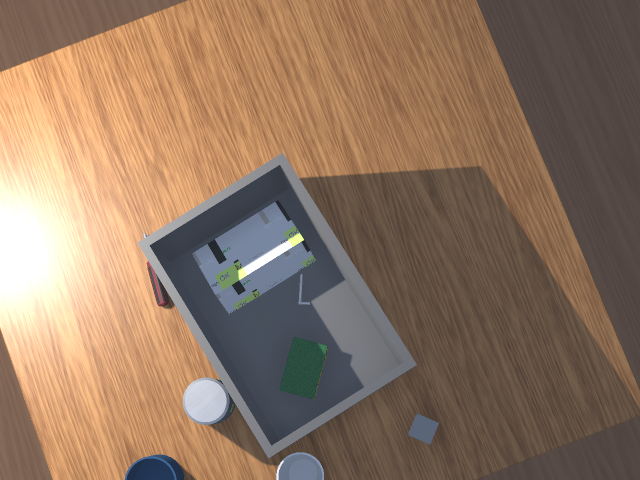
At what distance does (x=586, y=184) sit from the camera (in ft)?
9.667

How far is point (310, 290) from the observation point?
6.943 feet

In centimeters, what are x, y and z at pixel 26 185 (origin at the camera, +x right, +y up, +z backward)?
(-50.1, 9.3, -215.9)

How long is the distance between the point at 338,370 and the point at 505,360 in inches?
10.91

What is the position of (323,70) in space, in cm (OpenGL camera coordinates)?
(0.6, 29.1, -216.8)

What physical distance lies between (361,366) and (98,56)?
2.296ft

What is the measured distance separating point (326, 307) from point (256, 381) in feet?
0.555

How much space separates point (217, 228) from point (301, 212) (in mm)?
146

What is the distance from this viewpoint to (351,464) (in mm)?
2080

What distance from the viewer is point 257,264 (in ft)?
6.637

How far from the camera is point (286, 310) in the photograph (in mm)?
2113

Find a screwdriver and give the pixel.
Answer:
(157,286)

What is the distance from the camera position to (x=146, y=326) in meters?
2.120

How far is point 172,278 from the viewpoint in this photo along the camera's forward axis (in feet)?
6.431

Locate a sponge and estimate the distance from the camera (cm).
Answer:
[303, 368], 206.4 cm

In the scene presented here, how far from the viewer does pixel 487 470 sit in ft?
6.796
